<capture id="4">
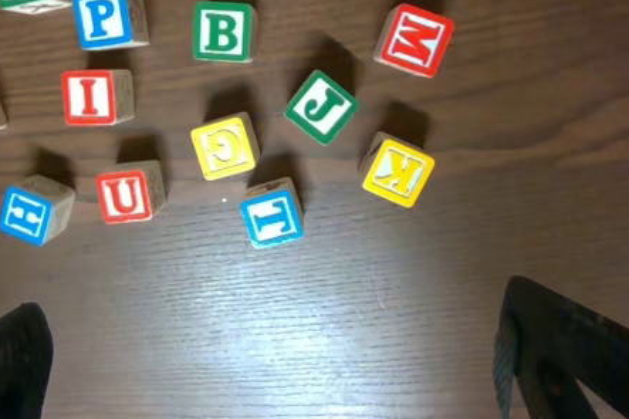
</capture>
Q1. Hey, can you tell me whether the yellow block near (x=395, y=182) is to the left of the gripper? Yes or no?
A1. no

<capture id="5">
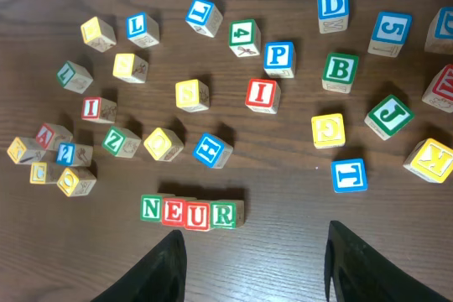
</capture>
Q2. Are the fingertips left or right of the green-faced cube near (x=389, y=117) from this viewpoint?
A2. left

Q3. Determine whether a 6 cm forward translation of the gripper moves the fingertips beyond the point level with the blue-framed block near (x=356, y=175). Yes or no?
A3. no

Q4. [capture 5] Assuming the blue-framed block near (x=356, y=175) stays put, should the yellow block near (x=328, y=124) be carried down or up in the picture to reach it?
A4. down

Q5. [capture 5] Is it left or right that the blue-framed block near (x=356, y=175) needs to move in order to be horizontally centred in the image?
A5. left

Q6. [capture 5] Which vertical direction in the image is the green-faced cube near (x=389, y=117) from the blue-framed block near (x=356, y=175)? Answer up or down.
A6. up

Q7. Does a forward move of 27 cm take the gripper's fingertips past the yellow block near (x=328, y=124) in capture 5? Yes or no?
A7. yes

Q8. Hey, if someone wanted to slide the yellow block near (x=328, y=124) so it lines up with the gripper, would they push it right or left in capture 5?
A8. left

